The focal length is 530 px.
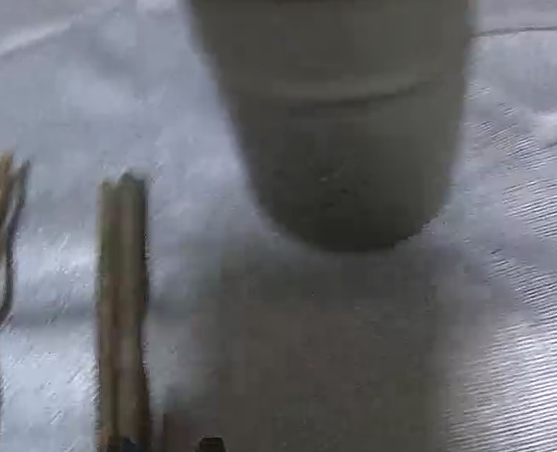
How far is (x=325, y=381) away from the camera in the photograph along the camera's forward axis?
0.488 ft

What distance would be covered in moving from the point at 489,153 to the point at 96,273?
15.1 cm

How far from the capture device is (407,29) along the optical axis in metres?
0.099

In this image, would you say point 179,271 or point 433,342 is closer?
point 433,342

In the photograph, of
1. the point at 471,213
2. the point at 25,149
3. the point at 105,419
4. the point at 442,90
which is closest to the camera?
the point at 442,90

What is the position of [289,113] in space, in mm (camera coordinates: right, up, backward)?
(3, 26, -120)

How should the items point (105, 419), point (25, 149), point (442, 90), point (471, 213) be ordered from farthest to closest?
point (25, 149)
point (471, 213)
point (105, 419)
point (442, 90)

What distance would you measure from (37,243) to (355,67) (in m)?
0.147

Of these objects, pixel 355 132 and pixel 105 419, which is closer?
pixel 355 132

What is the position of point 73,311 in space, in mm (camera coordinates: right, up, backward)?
(-72, -29, -173)

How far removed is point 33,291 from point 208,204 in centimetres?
7.4

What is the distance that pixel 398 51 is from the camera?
0.103 metres

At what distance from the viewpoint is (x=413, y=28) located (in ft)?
0.326

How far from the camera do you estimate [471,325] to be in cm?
15.1

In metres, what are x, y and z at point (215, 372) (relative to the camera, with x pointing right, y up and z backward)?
(-0.019, -0.044, -0.155)

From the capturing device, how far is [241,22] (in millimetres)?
100

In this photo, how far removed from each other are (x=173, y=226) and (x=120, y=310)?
0.121ft

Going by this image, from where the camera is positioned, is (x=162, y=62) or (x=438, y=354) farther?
(x=162, y=62)

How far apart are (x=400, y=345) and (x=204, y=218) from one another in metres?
0.081

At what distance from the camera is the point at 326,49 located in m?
0.101

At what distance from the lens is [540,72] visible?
206 millimetres

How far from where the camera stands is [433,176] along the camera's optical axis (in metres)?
0.151

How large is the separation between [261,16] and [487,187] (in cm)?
11.4
